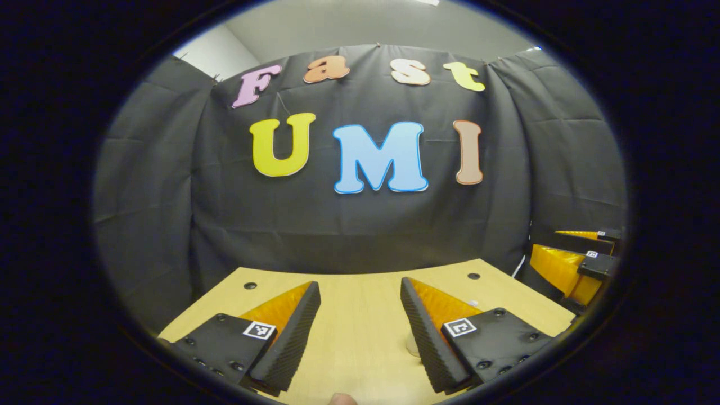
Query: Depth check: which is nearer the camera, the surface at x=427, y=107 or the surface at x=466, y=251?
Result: surface at x=427, y=107
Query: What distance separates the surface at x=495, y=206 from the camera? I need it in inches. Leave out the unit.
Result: 23
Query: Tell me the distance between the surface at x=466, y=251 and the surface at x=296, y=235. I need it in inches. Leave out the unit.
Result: 26
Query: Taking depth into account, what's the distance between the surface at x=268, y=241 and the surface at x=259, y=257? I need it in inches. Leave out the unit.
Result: 4
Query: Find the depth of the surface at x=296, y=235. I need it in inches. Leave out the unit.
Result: 24
